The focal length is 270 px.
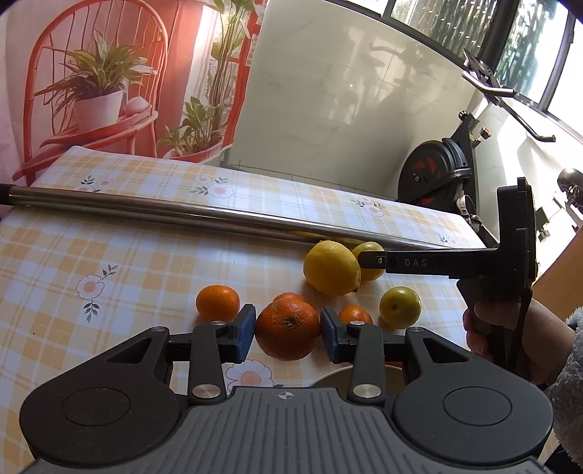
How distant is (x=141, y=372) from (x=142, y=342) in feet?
0.078

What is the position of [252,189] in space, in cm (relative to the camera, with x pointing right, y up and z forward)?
(-5.1, 8.9, 41.3)

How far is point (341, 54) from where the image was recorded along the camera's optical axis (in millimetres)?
1051

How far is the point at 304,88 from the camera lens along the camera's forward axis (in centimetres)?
115.8

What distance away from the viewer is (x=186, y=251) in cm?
28.6

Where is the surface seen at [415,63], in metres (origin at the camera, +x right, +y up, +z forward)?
(0.681, 0.963, 1.080)

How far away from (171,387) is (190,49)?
2.752ft

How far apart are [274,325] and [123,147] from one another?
697 millimetres

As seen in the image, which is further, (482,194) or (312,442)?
(482,194)

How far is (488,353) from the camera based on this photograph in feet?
0.598

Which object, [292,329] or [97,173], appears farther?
[97,173]

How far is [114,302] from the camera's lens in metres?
0.215

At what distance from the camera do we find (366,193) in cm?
159.6

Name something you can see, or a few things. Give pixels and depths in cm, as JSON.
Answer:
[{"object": "yellow-green fruit", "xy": [399, 307], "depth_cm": 26.4}, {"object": "checked tablecloth", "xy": [109, 255], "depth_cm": 24.8}, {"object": "big yellow citrus", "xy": [331, 268], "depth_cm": 26.9}, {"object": "exercise bike", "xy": [437, 175], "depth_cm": 111.9}, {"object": "large orange", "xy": [287, 328], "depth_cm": 13.3}, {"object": "long metal bar", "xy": [182, 211], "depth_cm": 29.6}]

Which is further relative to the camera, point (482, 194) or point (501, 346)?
point (482, 194)

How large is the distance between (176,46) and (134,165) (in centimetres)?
46.1

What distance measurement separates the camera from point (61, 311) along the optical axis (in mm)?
185

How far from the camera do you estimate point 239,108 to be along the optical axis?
1.058m
